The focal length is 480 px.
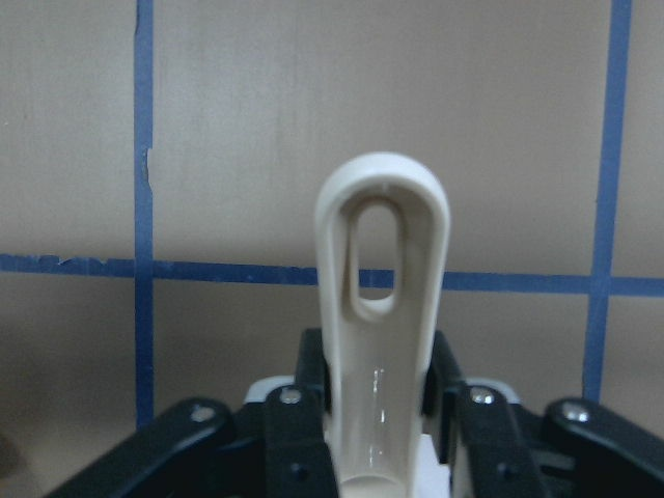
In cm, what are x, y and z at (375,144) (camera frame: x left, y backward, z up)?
(-2.0, -25.3, 5.4)

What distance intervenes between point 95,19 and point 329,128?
0.14 m

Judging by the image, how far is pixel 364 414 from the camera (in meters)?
0.16

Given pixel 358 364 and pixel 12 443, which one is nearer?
pixel 358 364

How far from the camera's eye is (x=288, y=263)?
0.845 feet

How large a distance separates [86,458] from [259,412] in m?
0.21

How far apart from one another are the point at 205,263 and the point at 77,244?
73 mm

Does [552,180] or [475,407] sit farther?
[552,180]

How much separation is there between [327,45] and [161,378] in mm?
201

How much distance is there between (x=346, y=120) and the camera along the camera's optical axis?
0.25 m

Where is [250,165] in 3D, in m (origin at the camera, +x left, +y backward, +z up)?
(0.046, -0.257, 0.044)

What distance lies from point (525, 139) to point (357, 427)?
0.17 meters

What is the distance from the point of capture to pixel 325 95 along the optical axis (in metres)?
0.25

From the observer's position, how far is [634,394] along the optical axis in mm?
250

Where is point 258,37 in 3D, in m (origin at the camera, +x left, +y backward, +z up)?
(0.041, -0.255, 0.112)

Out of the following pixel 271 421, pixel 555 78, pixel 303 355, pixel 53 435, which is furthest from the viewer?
pixel 53 435

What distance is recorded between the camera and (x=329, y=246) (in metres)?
0.12

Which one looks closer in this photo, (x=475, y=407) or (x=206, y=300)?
(x=475, y=407)

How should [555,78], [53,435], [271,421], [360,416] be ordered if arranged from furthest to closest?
[53,435] → [555,78] → [360,416] → [271,421]

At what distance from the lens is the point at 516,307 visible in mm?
252

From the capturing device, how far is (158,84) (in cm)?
25.9

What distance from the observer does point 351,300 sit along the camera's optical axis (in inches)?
5.60

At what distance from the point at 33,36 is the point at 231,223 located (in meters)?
0.15
